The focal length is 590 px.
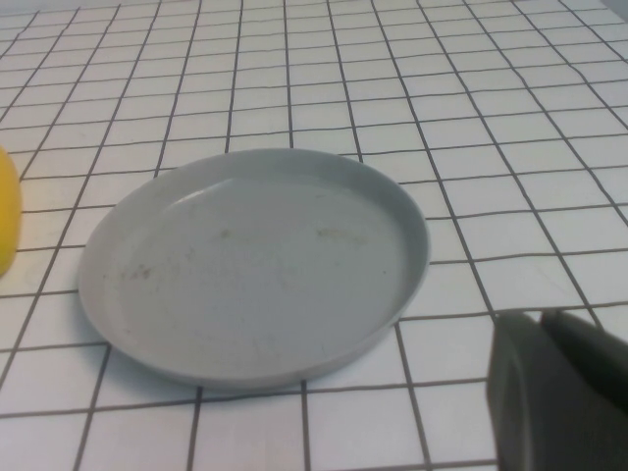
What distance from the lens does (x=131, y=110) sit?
49.3 cm

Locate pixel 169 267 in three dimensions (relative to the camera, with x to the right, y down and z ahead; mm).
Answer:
(-81, 11, 338)

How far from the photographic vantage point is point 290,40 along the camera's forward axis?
0.594 metres

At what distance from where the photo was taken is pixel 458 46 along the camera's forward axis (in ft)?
1.833

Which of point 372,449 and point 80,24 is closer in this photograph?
point 372,449

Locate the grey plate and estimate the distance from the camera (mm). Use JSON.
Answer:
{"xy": [246, 266], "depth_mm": 335}

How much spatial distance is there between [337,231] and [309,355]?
0.311 feet

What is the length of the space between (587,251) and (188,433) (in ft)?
0.758

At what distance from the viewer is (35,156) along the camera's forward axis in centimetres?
44.4

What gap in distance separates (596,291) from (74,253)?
0.955 feet

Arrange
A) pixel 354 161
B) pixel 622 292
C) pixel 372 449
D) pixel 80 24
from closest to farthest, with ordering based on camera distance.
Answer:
pixel 372 449
pixel 622 292
pixel 354 161
pixel 80 24

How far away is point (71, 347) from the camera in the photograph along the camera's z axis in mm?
297

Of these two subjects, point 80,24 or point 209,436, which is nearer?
point 209,436

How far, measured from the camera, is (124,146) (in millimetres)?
449

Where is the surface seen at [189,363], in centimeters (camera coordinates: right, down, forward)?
(-5.8, 5.5, 28.4)

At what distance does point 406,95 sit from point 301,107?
0.087m

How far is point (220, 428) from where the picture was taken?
257mm

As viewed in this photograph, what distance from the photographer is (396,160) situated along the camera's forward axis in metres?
0.414
